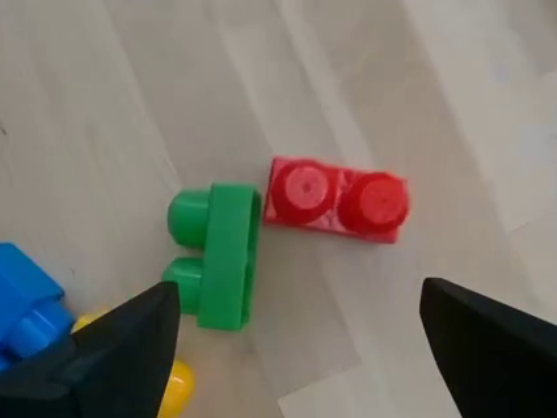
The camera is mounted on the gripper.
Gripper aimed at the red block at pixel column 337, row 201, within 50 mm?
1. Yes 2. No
1
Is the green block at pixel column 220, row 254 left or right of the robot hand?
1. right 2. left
2
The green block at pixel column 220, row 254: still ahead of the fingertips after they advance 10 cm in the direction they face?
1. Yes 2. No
2
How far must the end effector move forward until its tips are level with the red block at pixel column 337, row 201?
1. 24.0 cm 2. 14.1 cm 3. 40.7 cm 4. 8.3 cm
4
